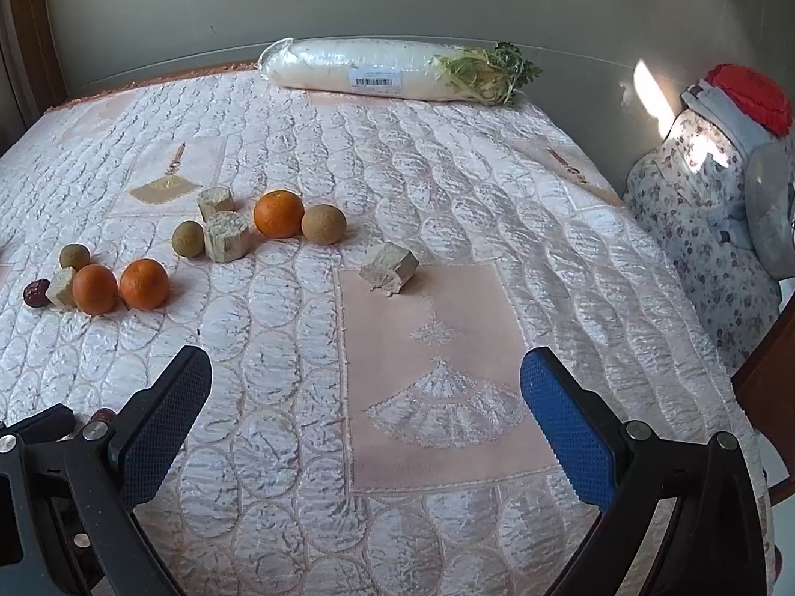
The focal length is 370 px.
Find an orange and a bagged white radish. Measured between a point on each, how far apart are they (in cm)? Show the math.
Orange: pixel (278, 213), depth ≈ 23.5 cm
Bagged white radish: pixel (372, 67), depth ≈ 38.1 cm
Gap across the image ≈ 19.1 cm
Depth gap = 38.1 − 23.5 = 14.6 cm
Straight-line distance = √(gap across the image² + depth gap²) = √(19.1² + 14.6²) = 24.0 cm
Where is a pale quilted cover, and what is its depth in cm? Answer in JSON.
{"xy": [252, 514], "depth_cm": 12.5}
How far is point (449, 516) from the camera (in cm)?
12.5
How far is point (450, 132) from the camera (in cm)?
34.7
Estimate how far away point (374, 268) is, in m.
0.206
